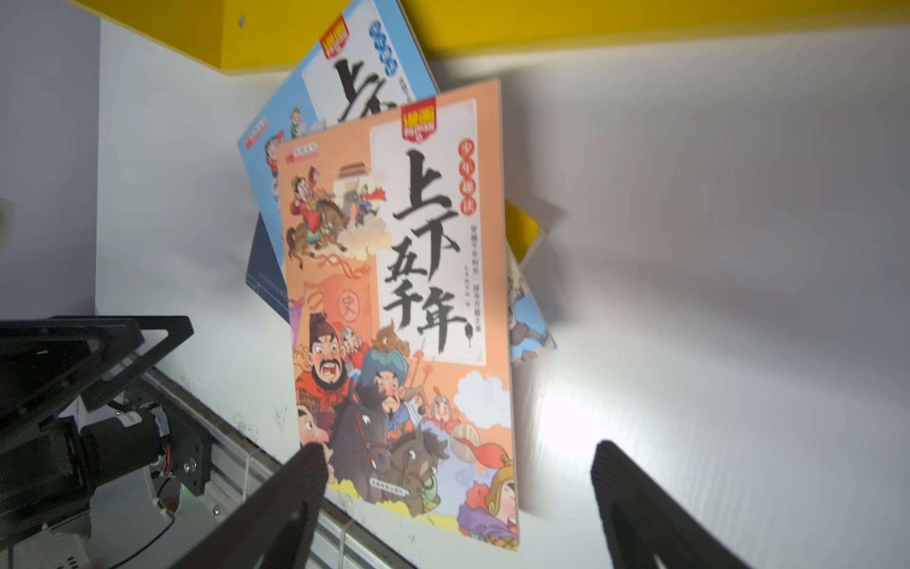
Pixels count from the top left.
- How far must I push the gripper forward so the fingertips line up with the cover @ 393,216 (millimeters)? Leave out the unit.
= 130
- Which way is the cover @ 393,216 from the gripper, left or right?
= left
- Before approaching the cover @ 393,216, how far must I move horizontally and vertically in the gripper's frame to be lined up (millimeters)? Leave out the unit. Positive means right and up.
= (-39, 32)
